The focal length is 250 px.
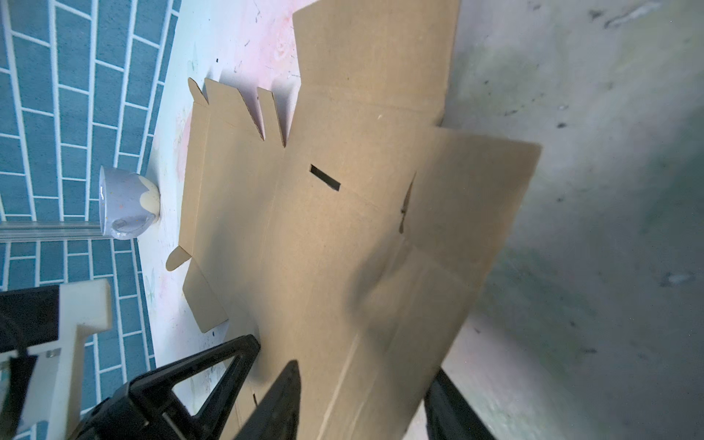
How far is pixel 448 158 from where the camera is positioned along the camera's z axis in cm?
10.2

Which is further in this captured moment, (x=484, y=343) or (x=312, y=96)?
(x=312, y=96)

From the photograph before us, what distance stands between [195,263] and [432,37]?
355mm

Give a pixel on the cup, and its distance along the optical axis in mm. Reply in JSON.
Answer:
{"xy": [125, 206], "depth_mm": 437}

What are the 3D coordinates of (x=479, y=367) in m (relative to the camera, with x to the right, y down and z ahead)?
(0.055, 0.058, 0.113)

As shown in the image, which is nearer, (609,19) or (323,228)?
(609,19)

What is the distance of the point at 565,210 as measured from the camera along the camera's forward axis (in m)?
0.093

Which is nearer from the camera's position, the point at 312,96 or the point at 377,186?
the point at 377,186

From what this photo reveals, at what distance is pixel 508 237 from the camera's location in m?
0.104

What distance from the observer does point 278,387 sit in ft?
0.252

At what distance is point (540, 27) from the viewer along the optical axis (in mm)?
96

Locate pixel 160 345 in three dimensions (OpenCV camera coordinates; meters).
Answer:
(-0.421, 0.229, 0.524)

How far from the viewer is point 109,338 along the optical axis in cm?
57.7

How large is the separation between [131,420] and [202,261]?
18.9 cm

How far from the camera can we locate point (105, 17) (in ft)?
1.266

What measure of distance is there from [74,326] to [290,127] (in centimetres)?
18.6

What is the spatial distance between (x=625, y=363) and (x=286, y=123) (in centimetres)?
22.4

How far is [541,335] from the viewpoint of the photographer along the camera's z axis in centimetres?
9.8
